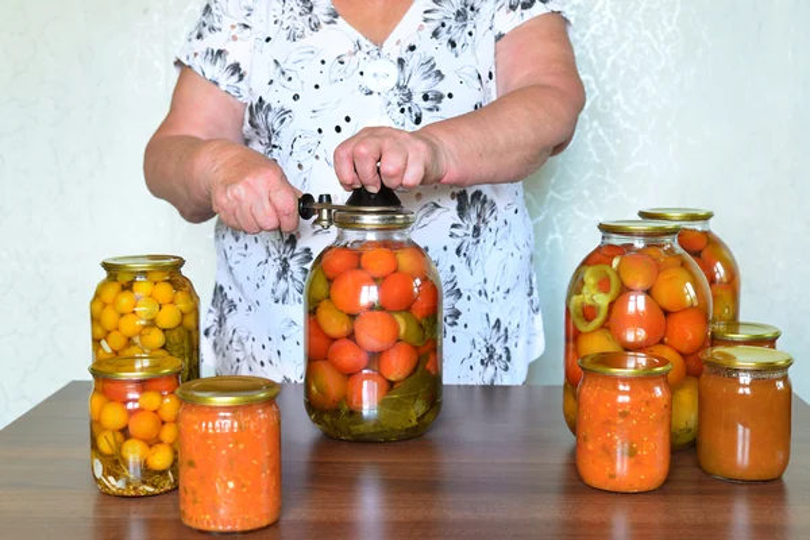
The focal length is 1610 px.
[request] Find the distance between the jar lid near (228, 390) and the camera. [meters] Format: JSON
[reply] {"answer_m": 1.4}
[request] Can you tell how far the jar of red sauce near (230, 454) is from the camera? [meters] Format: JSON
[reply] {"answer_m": 1.4}
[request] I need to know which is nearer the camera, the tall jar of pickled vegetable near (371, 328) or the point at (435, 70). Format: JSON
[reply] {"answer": "tall jar of pickled vegetable near (371, 328)"}
